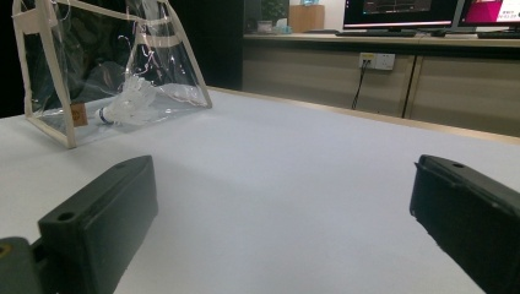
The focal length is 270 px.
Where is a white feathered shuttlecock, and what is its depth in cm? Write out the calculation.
Pixel: (129, 110)
Edges: (126, 81), (126, 123)
Size in the image = 123 - 81 = 42 px
Actual size ≈ 6.4 cm
Depth = focal length × actual size / size in the image = 270 × 6.4 / 42 = 41.1 cm
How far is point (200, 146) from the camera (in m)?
0.356
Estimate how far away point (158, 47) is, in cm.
44.2
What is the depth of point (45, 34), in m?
0.311
